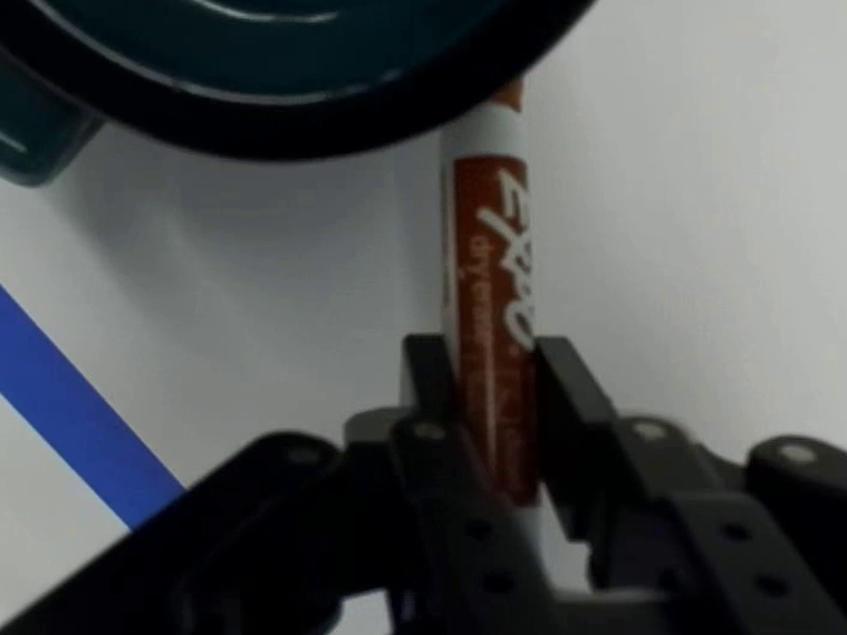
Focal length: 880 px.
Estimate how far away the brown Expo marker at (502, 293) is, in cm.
16.2
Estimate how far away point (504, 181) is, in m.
0.164
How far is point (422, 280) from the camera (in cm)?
23.2
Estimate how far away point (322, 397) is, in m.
0.250
